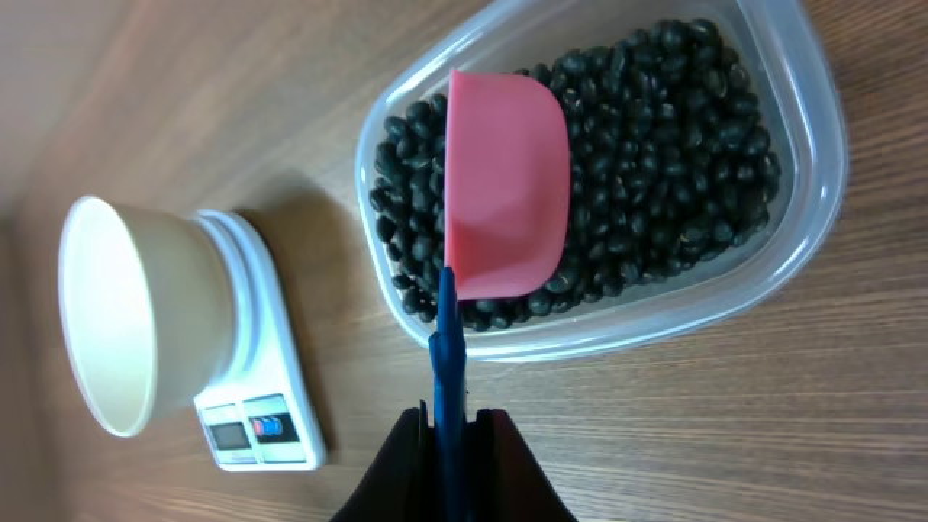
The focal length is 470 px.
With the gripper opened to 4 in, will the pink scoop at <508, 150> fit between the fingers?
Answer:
Yes.
